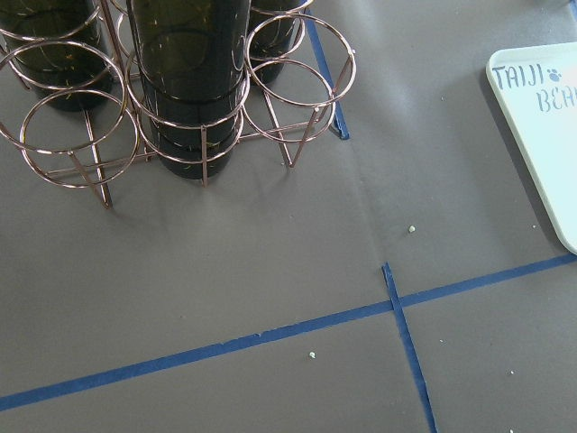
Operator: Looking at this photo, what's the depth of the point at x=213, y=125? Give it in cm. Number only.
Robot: 30.8
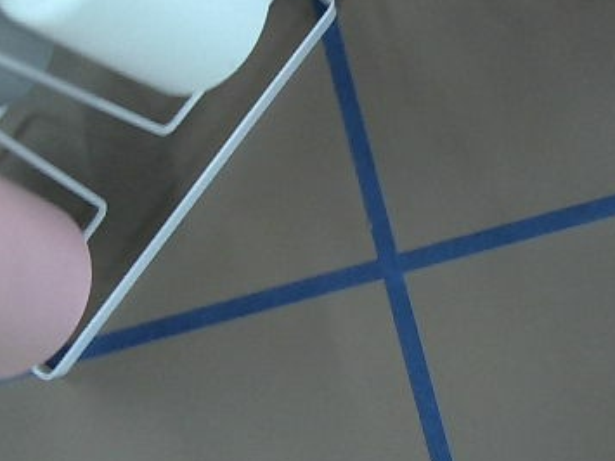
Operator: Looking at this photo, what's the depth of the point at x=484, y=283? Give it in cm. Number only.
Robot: 38.3
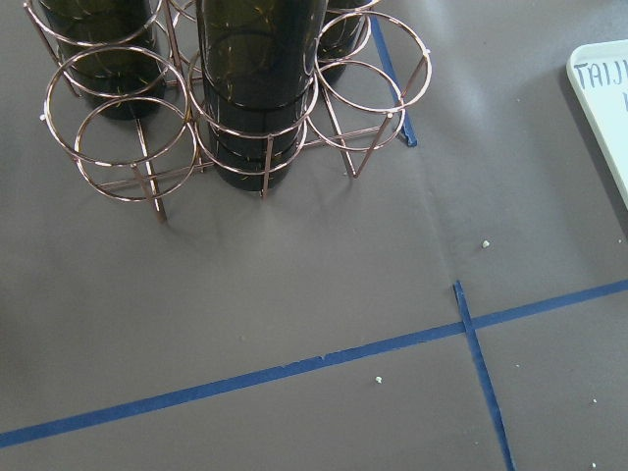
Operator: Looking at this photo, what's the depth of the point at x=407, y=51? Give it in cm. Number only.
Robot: 47.6
